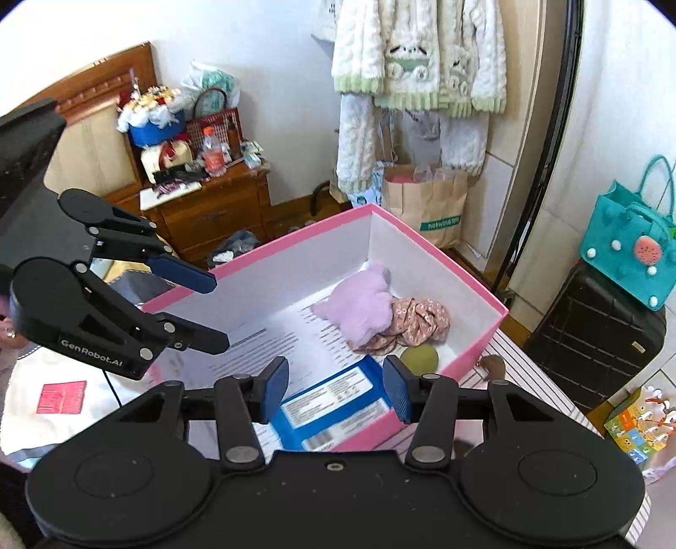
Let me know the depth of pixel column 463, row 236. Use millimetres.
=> 1266
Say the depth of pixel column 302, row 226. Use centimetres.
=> 147.9
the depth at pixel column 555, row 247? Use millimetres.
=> 816
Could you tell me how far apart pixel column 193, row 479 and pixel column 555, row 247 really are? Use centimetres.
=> 107.5
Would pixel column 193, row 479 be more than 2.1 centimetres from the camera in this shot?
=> Yes.
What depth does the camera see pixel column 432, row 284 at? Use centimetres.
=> 31.8
